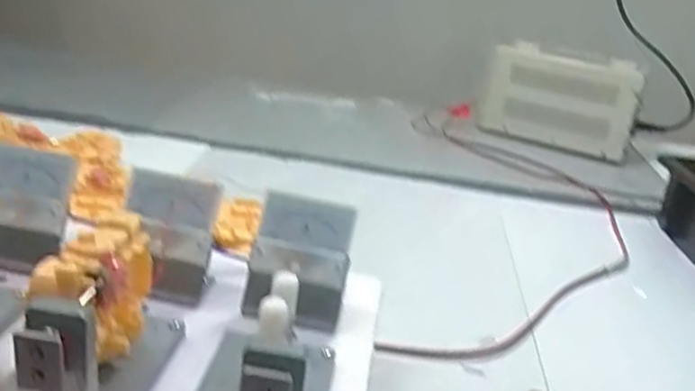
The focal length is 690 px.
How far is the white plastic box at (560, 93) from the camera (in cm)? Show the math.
Opposite edges: (487, 77), (636, 114)
Actual size ≈ 24.5 cm
Size in pixels = sqrt((636 - 487)^2 + (114 - 77)^2) = 154 px
Depth = focal length * actual size / size in pixels = 690 * 24.5 / 154 = 109.8 cm
